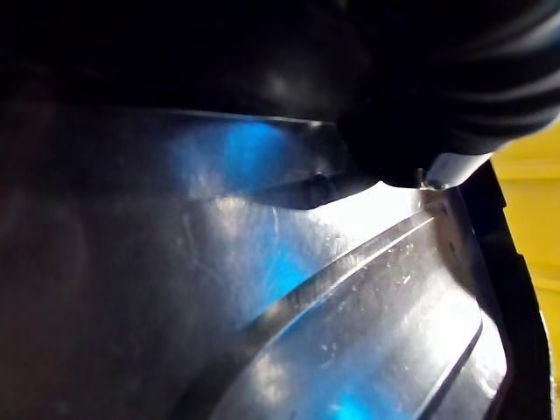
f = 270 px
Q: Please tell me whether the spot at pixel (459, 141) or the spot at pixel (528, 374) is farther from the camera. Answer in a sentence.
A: Between the spot at pixel (459, 141) and the spot at pixel (528, 374), the one lying at greater depth is the spot at pixel (528, 374).
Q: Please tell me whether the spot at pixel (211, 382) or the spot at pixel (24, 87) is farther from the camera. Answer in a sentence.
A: Between the spot at pixel (211, 382) and the spot at pixel (24, 87), the one lying at greater depth is the spot at pixel (211, 382).
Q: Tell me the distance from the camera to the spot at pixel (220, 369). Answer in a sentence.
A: Along the camera's viewing axis, the spot at pixel (220, 369) is 6.7 centimeters out.
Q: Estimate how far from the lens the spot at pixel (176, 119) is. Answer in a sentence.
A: The spot at pixel (176, 119) has a depth from the camera of 6.8 centimeters.
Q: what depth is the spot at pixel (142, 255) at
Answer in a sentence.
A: In camera coordinates, the spot at pixel (142, 255) has a depth of 6.2 centimeters.
